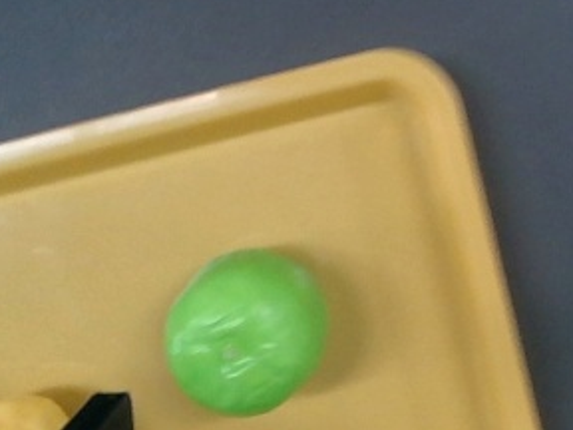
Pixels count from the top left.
Q: What is the direct line distance between the surface at (x=26, y=202) and the surface at (x=371, y=180)?
A: Around 18.0 cm.
Q: depth from camera for the surface at (x=528, y=106)
A: Around 38.5 cm.
Q: Could you estimate how far the surface at (x=241, y=351) is from the camera?
A: Around 35.3 cm.
